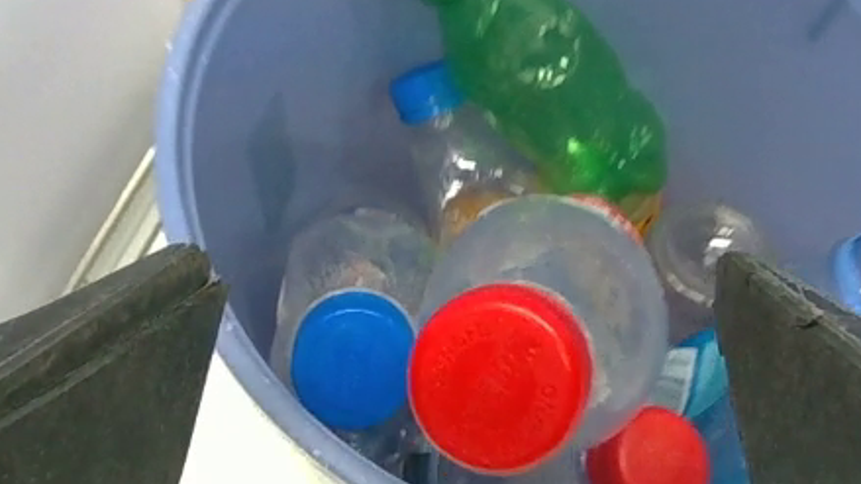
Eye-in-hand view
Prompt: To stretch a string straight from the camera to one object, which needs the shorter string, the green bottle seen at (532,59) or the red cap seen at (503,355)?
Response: the red cap

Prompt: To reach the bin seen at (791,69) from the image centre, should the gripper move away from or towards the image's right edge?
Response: towards

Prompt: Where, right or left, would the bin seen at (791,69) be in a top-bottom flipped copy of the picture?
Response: right

